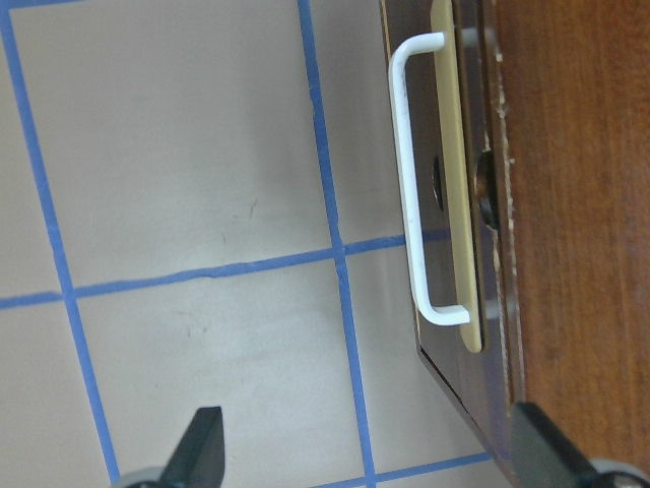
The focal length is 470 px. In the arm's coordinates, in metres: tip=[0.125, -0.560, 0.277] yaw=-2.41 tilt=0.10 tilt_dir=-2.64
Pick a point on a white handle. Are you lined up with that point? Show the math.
White handle: at (405, 172)
Spot straight below the gripper: (313, 267)
Gap right in the picture ≈ 0.047 m
Gap up in the picture ≈ 0.083 m
Picture right, in the arm's axes = (cos(yaw), sin(yaw)) = (cos(-2.41), sin(-2.41)) = (-0.744, -0.668)
Picture up, in the arm's axes = (-sin(yaw), cos(yaw)) = (0.668, -0.744)
Move = gap right × picture right + gap up × picture up = 0.047 × (-0.744, -0.668) + 0.083 × (0.668, -0.744) = (0.020, -0.093) m
Goal = tip + move = (0.125, -0.560) + (0.020, -0.093) = (0.145, -0.653) m
Length of the move = √(0.020² + (-0.093)²) = 0.095 m
Lined up (within 0.02 m)? 0.095 ≥ 0.02, so no
